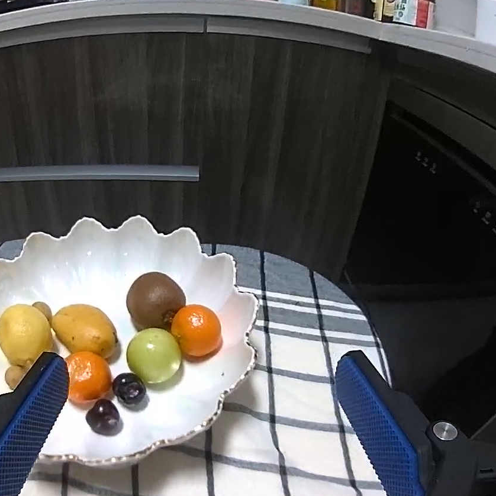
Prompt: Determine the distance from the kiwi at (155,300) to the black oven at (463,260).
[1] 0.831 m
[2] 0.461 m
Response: 2

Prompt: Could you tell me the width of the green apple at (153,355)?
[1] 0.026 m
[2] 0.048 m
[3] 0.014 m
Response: 2

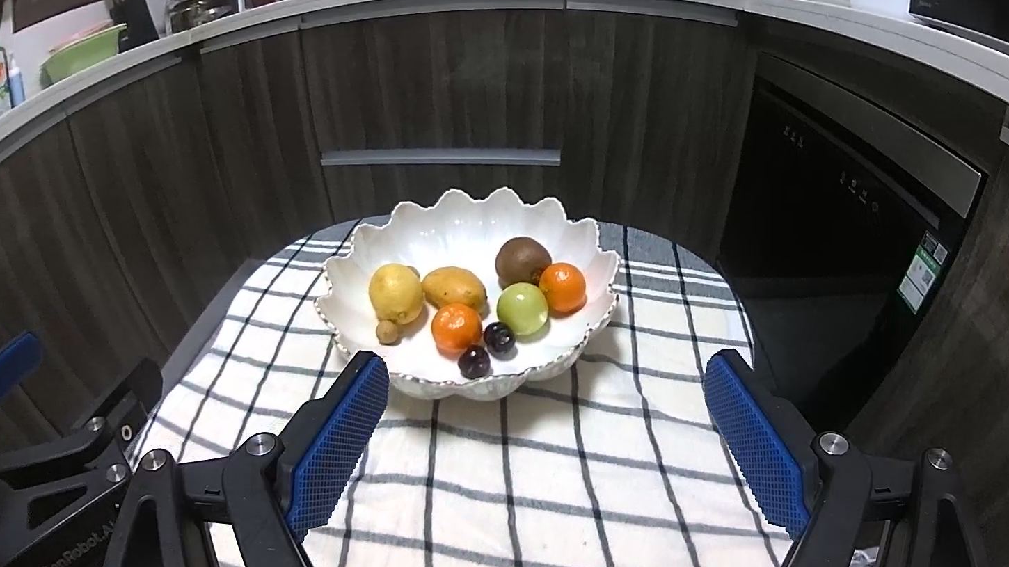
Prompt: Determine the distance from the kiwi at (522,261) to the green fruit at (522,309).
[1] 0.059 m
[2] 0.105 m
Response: 1

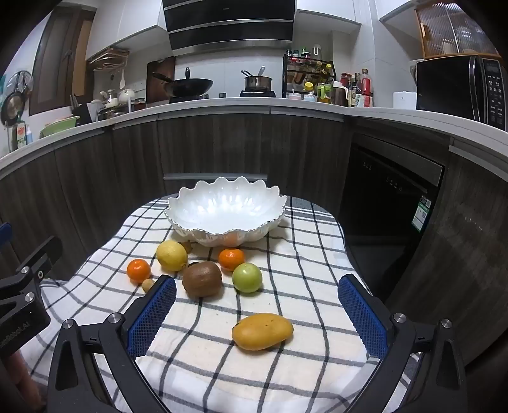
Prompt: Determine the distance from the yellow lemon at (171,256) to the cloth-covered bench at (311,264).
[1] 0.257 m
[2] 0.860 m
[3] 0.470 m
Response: 1

